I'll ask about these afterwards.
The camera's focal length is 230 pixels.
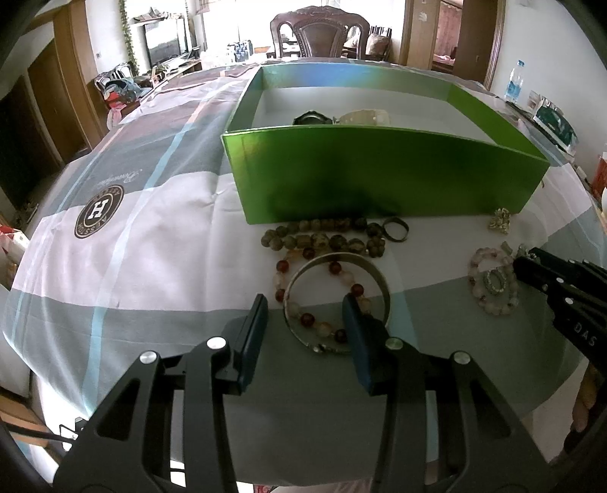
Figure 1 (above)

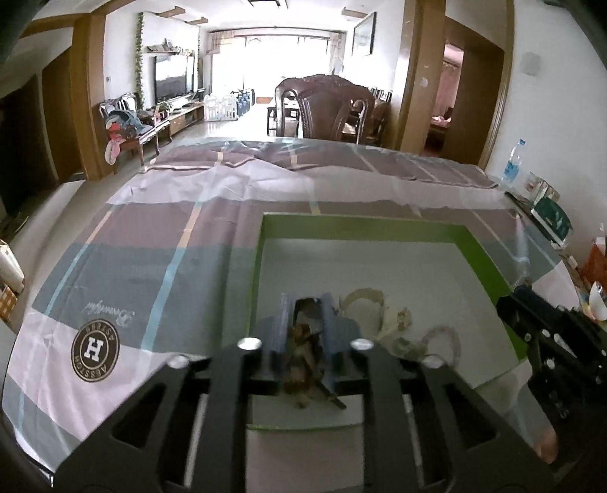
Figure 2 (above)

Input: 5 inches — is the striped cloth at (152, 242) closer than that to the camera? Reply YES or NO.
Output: NO
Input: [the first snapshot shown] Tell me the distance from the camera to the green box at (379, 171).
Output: around 5.2 inches
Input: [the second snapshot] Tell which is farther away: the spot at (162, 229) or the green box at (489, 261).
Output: the spot at (162, 229)
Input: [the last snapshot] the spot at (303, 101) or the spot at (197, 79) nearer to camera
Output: the spot at (303, 101)
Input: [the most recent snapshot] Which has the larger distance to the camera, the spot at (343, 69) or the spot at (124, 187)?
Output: the spot at (343, 69)
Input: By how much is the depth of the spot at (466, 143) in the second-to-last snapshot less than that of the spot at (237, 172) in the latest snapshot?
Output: 14.6 inches
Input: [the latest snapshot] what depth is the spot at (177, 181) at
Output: around 17.4 inches
